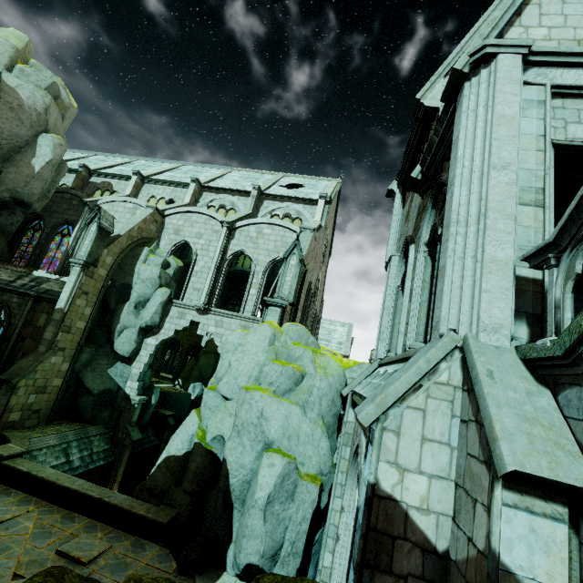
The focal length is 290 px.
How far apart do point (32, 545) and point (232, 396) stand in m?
7.02

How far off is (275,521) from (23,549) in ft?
23.6

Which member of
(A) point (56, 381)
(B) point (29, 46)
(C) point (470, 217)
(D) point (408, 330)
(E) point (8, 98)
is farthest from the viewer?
(B) point (29, 46)

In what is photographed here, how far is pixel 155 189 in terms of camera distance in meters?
27.4

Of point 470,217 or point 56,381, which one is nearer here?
point 470,217

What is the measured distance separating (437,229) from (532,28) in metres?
4.07

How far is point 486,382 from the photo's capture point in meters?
3.40

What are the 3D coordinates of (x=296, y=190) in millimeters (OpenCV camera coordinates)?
(468, -9410, 27250)

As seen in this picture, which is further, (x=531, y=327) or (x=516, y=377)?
(x=531, y=327)

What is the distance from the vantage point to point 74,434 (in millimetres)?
15875

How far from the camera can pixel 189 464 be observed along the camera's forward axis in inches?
448

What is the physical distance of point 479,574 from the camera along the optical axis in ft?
9.40

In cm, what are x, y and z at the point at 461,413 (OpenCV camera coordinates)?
(226, 162, 388)

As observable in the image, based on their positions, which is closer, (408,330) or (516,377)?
(516,377)

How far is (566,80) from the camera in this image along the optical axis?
506cm

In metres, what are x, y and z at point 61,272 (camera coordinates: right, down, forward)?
(-17.10, -1.39, 21.67)

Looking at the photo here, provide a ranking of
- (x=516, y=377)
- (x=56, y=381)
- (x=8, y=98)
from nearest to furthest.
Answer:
(x=516, y=377) → (x=56, y=381) → (x=8, y=98)

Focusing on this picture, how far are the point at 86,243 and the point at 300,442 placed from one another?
1606 cm

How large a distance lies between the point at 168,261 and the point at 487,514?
835 inches

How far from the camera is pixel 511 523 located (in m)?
2.78

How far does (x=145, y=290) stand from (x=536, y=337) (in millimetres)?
20078

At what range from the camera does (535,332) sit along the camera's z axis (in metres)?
4.01

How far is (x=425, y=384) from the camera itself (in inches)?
160
